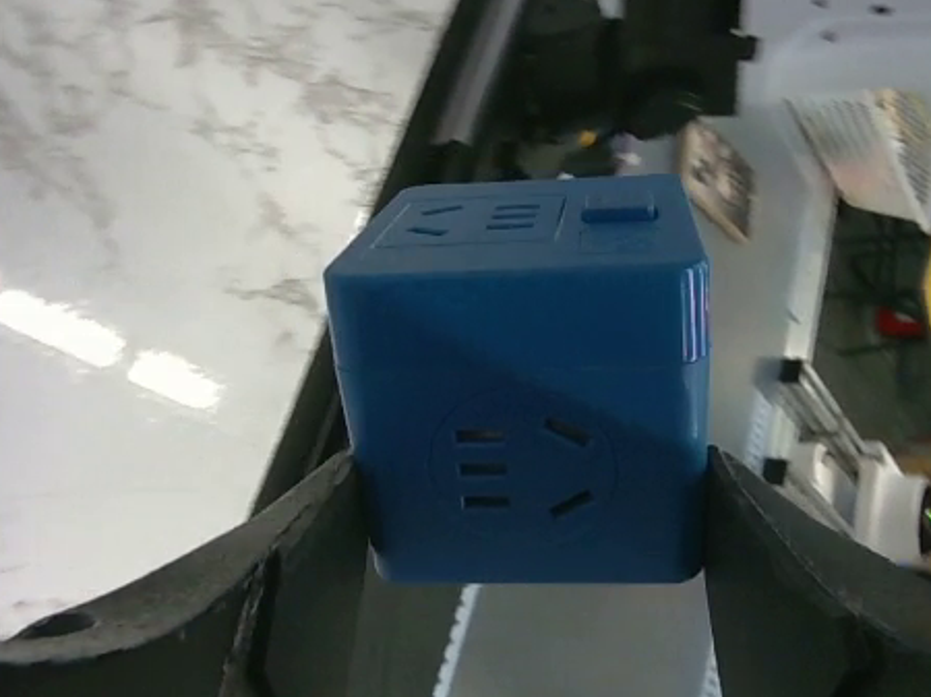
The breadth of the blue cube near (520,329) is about 6 cm.
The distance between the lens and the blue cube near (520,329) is 12 cm.
